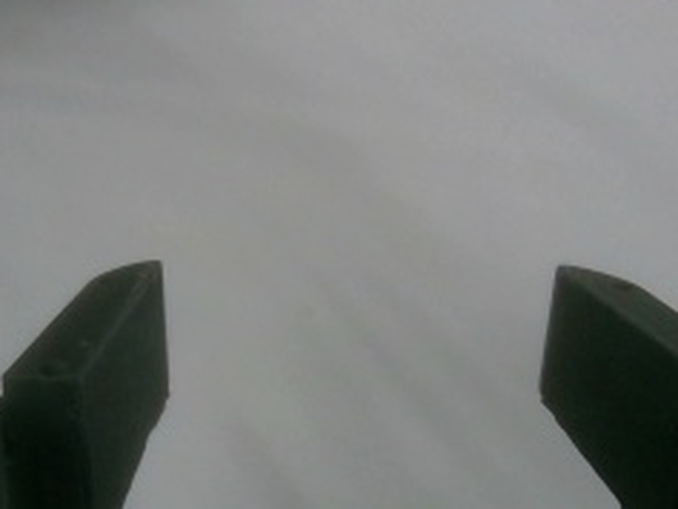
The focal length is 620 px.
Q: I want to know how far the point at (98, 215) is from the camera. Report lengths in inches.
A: 9.2 inches or so.
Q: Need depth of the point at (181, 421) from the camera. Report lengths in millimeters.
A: Estimated at 189 millimeters.
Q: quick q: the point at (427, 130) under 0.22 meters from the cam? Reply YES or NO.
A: NO
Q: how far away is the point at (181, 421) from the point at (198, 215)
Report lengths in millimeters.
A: The distance is about 83 millimeters.
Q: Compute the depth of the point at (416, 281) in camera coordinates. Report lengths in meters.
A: 0.230 meters or so.
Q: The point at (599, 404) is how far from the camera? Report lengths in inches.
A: Approximately 3.4 inches.
